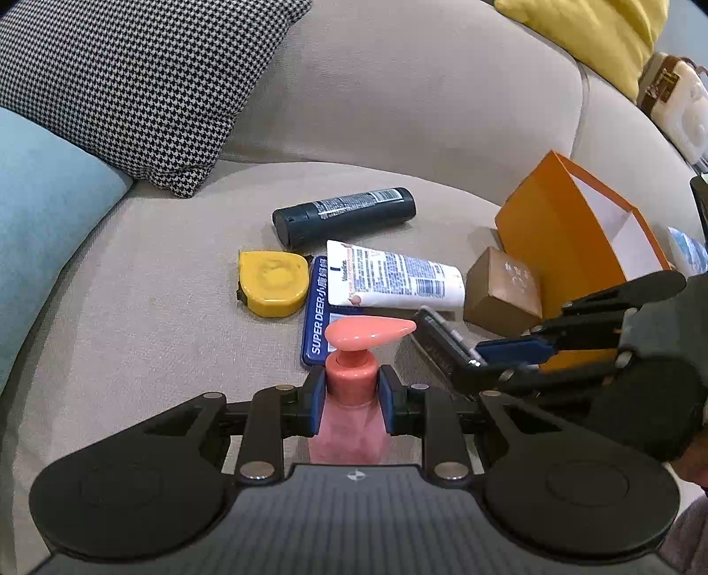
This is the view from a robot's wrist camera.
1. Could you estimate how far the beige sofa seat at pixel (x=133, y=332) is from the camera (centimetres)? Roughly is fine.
19 centimetres
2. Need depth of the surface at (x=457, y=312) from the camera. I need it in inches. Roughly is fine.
11 inches
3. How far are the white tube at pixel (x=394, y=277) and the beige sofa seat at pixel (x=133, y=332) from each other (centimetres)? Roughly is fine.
19 centimetres
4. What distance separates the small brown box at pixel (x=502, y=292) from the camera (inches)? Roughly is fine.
9 inches
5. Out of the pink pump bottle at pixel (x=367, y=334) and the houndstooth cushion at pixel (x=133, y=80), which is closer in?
The pink pump bottle
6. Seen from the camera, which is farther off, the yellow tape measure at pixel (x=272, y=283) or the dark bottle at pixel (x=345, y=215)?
The dark bottle
